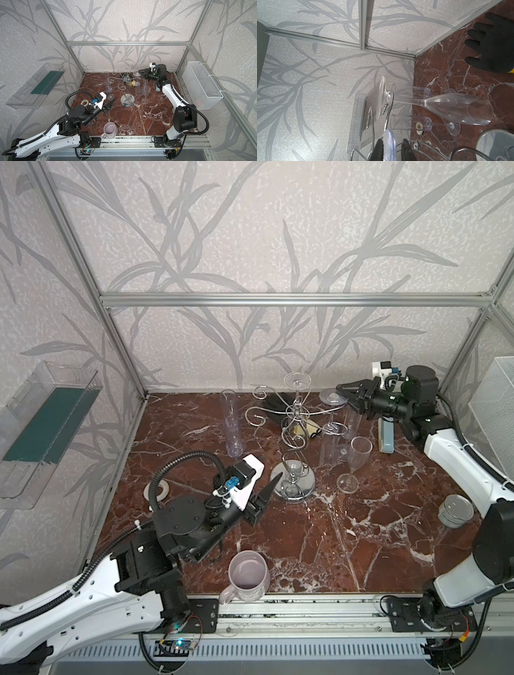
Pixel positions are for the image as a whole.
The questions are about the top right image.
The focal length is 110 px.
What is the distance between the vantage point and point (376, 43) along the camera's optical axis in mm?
756

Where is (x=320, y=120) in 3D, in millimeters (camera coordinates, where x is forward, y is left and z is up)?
(728, 408, -231)

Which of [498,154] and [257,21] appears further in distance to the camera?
[257,21]

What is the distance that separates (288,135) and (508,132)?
3.202 feet

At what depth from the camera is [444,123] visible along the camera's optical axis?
46.8 centimetres

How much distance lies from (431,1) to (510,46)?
0.26m

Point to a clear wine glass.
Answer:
(389,151)

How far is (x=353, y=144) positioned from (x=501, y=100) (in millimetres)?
779

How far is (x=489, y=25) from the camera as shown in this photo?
30.5 centimetres

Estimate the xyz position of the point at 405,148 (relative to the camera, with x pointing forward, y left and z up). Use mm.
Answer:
(78, -14, -44)

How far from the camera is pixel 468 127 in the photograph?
1.172ft

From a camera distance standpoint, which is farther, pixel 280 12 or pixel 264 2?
pixel 280 12

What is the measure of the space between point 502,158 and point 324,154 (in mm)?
836

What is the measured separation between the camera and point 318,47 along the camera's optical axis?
0.76 metres

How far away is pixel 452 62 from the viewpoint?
0.45 metres

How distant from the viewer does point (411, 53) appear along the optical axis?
33.46 inches

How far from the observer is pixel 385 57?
84.8cm

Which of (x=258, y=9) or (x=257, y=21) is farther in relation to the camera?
(x=257, y=21)
